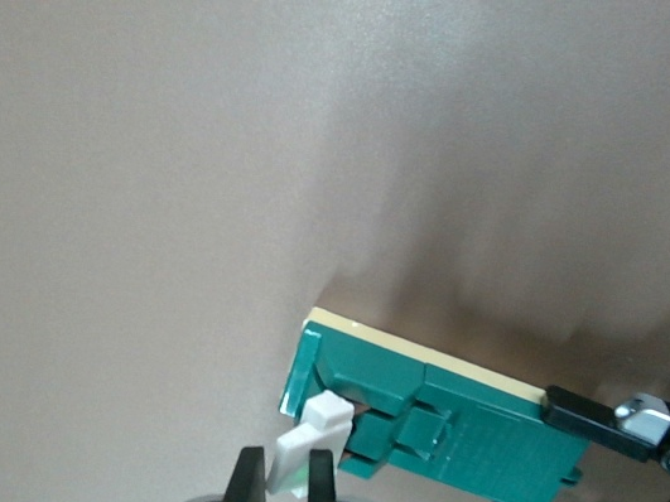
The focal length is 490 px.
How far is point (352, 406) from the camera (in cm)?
17.2
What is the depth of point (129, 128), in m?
0.21
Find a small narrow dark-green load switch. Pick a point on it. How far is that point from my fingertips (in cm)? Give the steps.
Where the fingertips would meet: pixel (284, 482), depth ≈ 16.4 cm
Small narrow dark-green load switch: pixel (446, 419), depth ≈ 18.7 cm
Forward = object depth − fingertip depth = 18.7 − 16.4 = 2.3 cm
Right of the fingertips ≈ 6.1 cm
Down from the fingertips ≈ -1.6 cm
Distance = √(forward² + right² + down²) = √(2.3² + 6.1² + (-1.6)²) = 6.7 cm
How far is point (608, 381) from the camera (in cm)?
19.9
